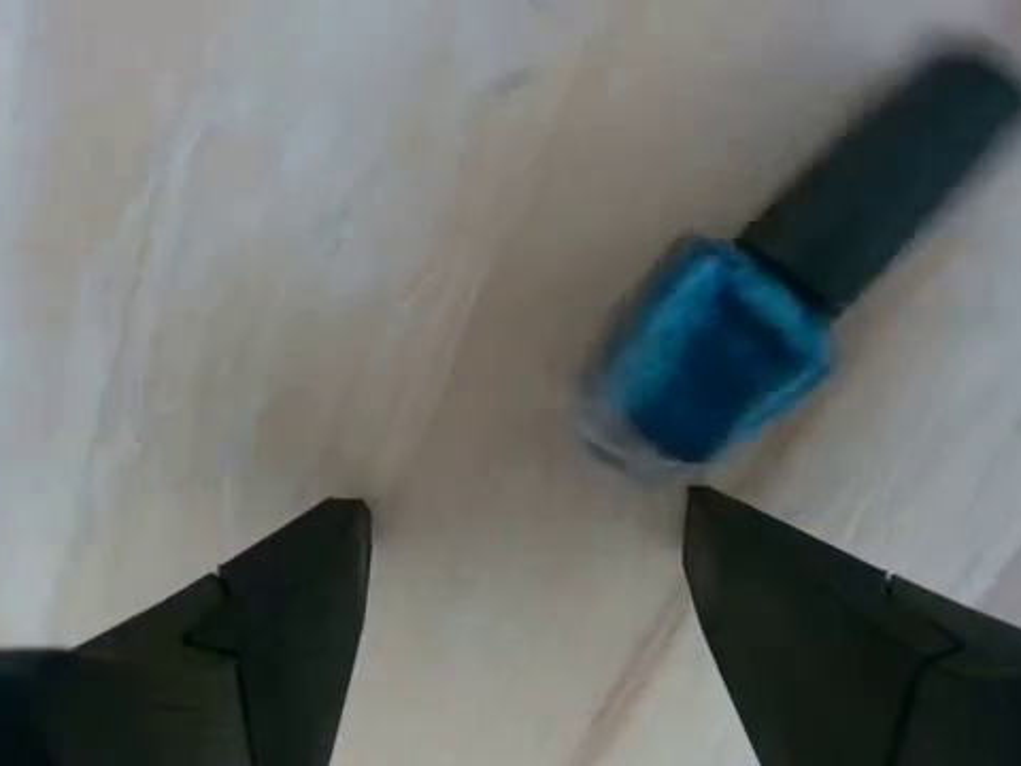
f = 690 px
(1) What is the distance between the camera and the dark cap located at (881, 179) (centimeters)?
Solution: Roughly 8.7 cm.
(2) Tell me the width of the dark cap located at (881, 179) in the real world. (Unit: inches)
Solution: About 0.6 in across.
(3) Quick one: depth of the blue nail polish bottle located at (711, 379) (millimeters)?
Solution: Its depth is about 91 mm.
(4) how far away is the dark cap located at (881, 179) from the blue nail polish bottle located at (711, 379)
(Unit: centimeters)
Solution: approx 3.3 cm
